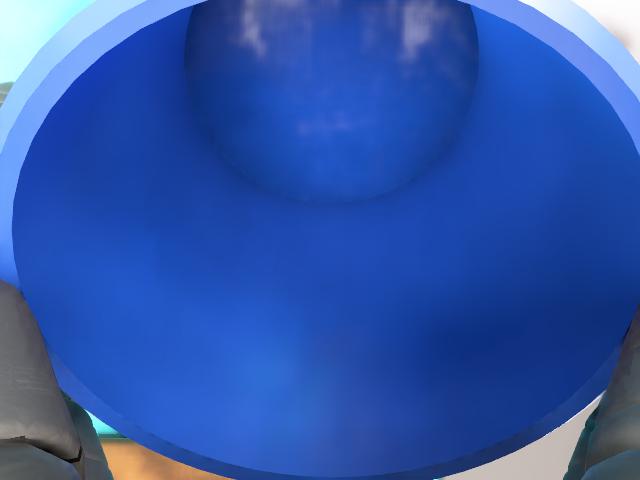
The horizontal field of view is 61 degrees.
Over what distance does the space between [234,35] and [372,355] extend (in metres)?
0.09

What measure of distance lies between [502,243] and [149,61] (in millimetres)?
81

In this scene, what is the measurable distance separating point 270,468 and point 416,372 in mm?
35

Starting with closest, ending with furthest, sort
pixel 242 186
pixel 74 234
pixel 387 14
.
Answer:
1. pixel 74 234
2. pixel 387 14
3. pixel 242 186

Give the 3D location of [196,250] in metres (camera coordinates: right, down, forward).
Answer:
(-0.029, 0.002, 0.126)

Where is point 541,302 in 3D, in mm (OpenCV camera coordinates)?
(39, 11, 96)

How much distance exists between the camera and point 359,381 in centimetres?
11.3

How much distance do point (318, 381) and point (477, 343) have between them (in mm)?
34

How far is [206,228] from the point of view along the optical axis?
0.438ft

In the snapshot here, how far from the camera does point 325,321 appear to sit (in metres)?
0.13

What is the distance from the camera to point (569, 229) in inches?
3.59

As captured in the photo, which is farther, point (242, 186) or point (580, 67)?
point (242, 186)

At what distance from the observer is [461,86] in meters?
0.14

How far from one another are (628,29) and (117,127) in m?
0.12

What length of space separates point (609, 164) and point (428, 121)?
0.08 metres

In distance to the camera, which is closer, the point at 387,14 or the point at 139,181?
the point at 139,181

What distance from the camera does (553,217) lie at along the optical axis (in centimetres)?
9.7

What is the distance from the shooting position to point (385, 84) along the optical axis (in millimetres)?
145

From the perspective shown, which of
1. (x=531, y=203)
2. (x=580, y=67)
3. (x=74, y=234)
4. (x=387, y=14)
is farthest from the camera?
(x=387, y=14)

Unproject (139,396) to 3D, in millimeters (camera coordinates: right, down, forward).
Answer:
(-31, 27, 92)

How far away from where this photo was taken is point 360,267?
0.14m

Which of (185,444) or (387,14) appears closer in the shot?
(185,444)

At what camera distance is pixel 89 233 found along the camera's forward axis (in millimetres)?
91
